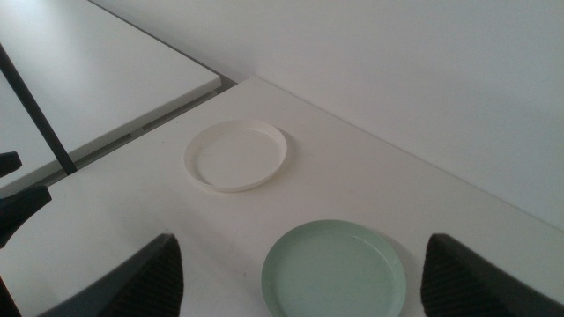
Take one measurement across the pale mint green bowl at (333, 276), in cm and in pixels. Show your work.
True span ≈ 18.2 cm
Edges: (263, 268), (402, 268)
Span in pixels = 402 − 263 = 139 px
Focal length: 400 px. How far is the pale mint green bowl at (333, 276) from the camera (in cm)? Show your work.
Depth = focal length × true span / span in pixels = 400 × 18.2 / 139 = 52.4 cm
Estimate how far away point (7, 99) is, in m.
0.89
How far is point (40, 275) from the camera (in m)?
0.57
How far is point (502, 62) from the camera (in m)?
0.49
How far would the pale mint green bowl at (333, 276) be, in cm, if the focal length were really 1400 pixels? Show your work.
Depth = focal length × true span / span in pixels = 1400 × 18.2 / 139 = 183.3 cm
